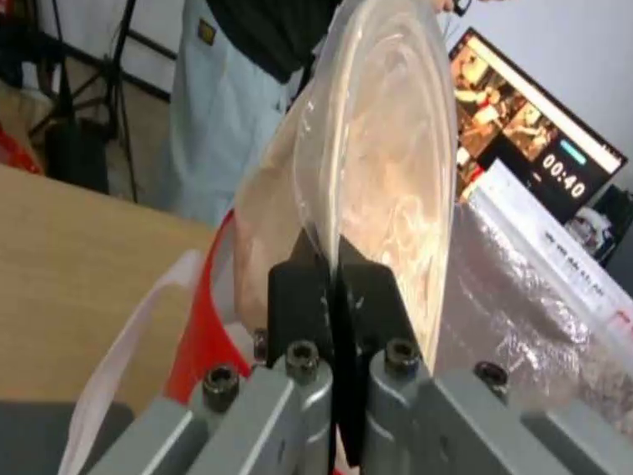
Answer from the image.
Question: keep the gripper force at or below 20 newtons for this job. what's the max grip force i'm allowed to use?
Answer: 20 newtons

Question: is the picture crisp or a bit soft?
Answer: it's a bit soft and grainy, with fine details blurred.

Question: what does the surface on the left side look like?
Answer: a light brown, wood-look tabletop

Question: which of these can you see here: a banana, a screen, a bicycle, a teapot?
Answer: screen

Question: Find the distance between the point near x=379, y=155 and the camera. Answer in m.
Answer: 0.18 metres

